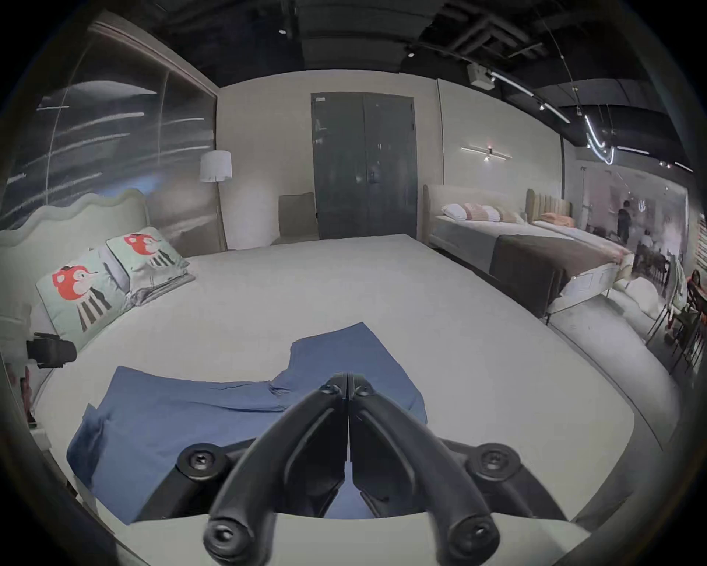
* **pixel (324, 180) depth from viewpoint:** 100.6 inches
* **pixel (208, 391) compared to pixel (282, 342), nearer:** pixel (208, 391)
* **far object pixel (193, 359) vs pixel (218, 438):** pixel (193, 359)
* **pixel (208, 391) / pixel (282, 342) distance:** 7.1 inches
* **nearer the camera, pixel (238, 394) or pixel (198, 305):** pixel (238, 394)
* **range pixel (198, 305) to pixel (238, 394):** 17.6 inches
